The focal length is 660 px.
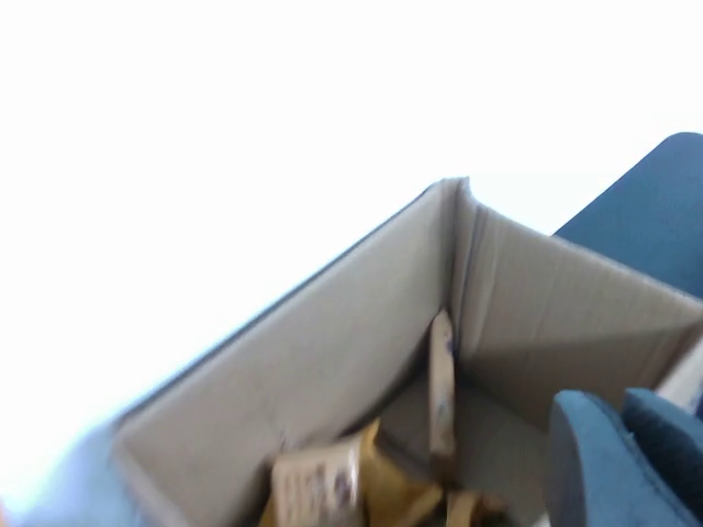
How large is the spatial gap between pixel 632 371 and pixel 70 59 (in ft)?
1.231

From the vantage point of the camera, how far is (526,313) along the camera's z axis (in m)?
0.480

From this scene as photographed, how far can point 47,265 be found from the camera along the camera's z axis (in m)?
0.274

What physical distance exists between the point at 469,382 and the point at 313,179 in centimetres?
28.9

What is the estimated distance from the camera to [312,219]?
1.285ft

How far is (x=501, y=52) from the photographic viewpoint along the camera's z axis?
0.455 metres

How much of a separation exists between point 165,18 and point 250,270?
0.151 m

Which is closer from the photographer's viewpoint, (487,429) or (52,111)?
(52,111)

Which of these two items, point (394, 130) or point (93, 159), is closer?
point (93, 159)

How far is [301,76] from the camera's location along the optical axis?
0.326 meters

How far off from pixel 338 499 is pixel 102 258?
23.9 cm

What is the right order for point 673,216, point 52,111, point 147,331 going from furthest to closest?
point 673,216 > point 147,331 > point 52,111

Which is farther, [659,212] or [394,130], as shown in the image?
[659,212]

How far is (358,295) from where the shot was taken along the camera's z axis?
43.9 centimetres

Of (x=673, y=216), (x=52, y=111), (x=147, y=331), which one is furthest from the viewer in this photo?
(x=673, y=216)

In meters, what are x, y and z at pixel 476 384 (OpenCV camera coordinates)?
(0.112, 0.098, 0.579)

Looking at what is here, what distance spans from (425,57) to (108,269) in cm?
22.0

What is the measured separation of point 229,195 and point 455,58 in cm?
18.1

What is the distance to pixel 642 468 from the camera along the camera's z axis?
8.5 cm

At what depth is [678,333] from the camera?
0.396 m

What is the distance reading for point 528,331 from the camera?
19.29 inches

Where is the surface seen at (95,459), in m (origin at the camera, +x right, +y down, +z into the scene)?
(-0.134, 0.100, 0.356)

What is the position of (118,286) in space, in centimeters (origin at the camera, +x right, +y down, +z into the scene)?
(-10.6, 0.6, 30.7)
